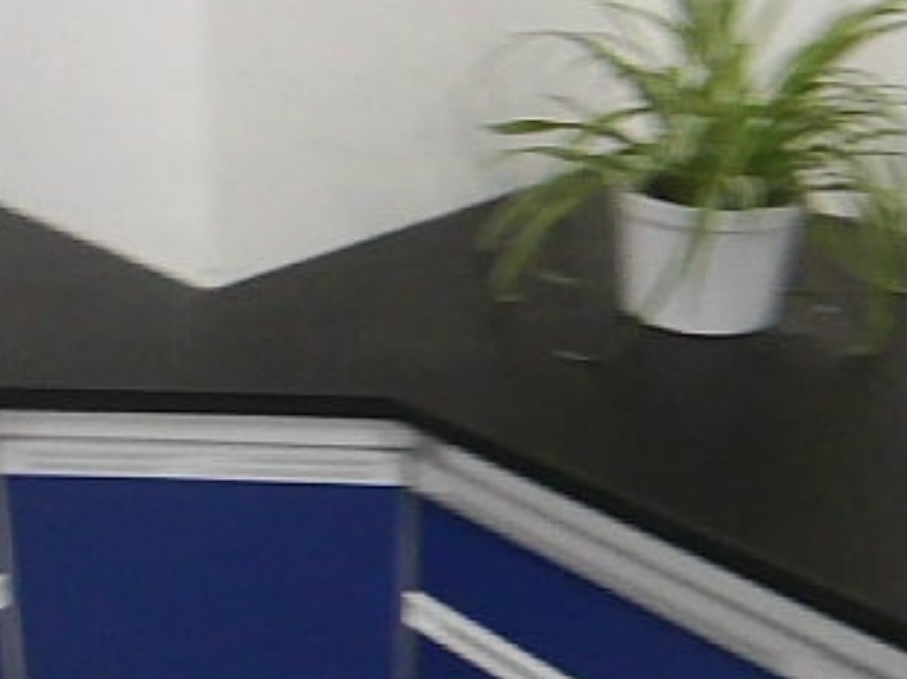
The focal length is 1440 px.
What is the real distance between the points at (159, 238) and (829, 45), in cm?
78.3
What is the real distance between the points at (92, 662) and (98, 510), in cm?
16.7
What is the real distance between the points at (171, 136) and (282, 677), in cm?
53.4
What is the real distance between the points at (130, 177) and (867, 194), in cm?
82.3
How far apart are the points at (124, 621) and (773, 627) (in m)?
0.615
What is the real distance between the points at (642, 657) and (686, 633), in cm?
4.7
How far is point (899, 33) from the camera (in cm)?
153.5
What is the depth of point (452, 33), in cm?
163.6
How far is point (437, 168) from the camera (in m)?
1.685
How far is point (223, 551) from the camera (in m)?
1.338
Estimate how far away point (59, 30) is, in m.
1.431
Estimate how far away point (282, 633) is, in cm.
137.6
